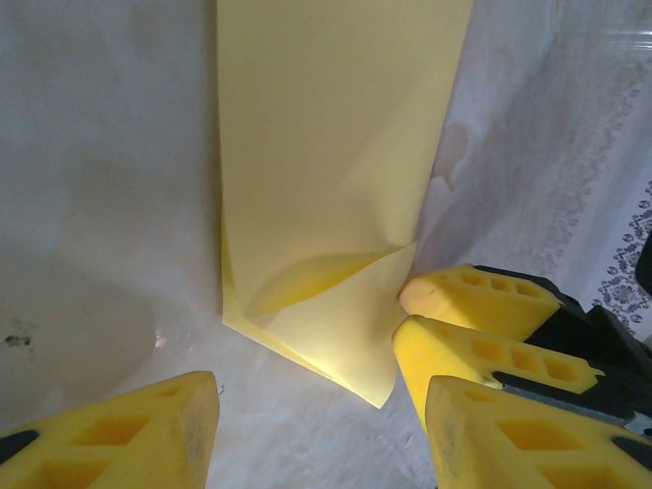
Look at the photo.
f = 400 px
> Tell me how far it is between the spot at [214, 238] and the spot at [613, 270].
[a] 403 mm
[b] 758 mm
b
> dist the spot at [331, 357] to the spot at [617, 354]?
[a] 109 mm
[b] 161 mm
a
> Taking the spot at [242, 141] as the closer one, how much farther is the spot at [503, 249]?
[a] 377 mm
[b] 99 mm
[c] 193 mm
[d] 737 mm
c
> Check if the spot at [613, 270] is closer to camera than the spot at [617, 354].
[a] No
[b] Yes
a
> In this photo, does the spot at [331, 357] lie less than 76 mm from the point the shot was taken from?
[a] No
[b] Yes
a
> What's the range from the camera to the spot at [214, 238]?
[a] 13 mm
[b] 49 mm
[c] 98 mm
[d] 25 mm
c
> Could you estimate how far the spot at [94, 63] is from the camera?
[a] 133 mm
[b] 67 mm
[c] 189 mm
[d] 94 mm
b
